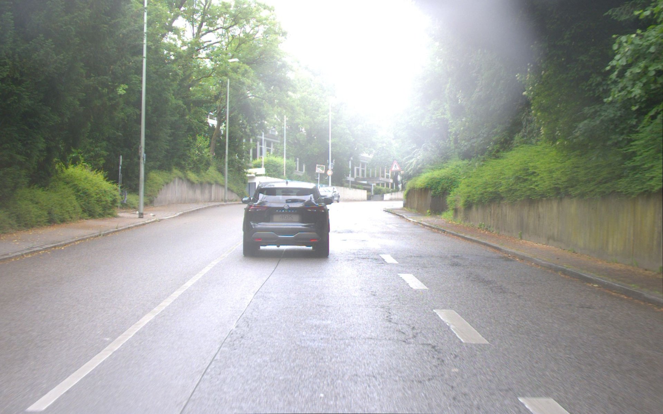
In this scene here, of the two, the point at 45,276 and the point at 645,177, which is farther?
the point at 645,177

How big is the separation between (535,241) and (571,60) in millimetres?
7548

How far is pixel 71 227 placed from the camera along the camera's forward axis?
34.7 m

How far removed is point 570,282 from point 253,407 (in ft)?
38.4

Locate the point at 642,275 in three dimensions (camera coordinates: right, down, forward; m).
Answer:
(5.10, 1.18, 19.26)

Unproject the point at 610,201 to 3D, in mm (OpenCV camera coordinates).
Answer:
(5865, -14, 24658)

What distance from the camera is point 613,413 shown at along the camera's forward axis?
8123 mm

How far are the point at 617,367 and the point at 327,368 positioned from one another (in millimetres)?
2491

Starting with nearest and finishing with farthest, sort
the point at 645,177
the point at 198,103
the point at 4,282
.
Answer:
the point at 4,282
the point at 645,177
the point at 198,103

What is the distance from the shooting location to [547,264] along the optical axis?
2378 centimetres

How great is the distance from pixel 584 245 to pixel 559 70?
4662 millimetres

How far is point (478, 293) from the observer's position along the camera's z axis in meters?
16.7

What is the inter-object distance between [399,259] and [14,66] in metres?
12.4

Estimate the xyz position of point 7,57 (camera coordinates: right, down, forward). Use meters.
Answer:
(-7.84, -3.53, 28.81)

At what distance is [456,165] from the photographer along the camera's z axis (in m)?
63.6

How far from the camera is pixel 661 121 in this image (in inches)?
912

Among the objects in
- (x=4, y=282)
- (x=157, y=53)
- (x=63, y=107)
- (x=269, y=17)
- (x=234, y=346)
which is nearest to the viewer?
(x=234, y=346)

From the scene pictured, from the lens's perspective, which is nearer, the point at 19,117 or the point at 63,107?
the point at 19,117

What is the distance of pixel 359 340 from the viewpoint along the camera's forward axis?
37.9ft

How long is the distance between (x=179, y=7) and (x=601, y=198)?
39.0m

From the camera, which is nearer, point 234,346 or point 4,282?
point 234,346

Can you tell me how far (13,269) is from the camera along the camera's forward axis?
819 inches

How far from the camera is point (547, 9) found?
23.5 m
